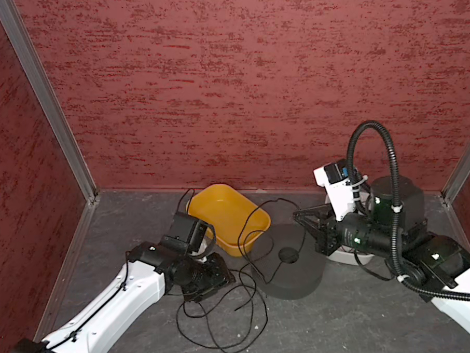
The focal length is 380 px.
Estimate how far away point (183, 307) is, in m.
0.975
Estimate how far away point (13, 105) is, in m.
0.885
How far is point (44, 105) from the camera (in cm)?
100.2
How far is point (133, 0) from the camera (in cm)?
81.7
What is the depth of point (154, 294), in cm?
57.3
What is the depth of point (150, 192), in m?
1.238
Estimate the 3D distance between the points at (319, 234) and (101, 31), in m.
0.700
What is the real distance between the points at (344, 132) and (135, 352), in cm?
80.7
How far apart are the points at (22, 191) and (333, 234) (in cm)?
77.0
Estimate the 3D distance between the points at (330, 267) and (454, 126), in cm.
53.6
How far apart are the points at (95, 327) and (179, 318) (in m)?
0.491
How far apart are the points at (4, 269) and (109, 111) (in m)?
0.486
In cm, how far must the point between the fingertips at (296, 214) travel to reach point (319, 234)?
6.7
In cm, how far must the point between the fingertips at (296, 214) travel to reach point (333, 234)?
10.3
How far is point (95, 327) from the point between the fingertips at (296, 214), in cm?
38.3
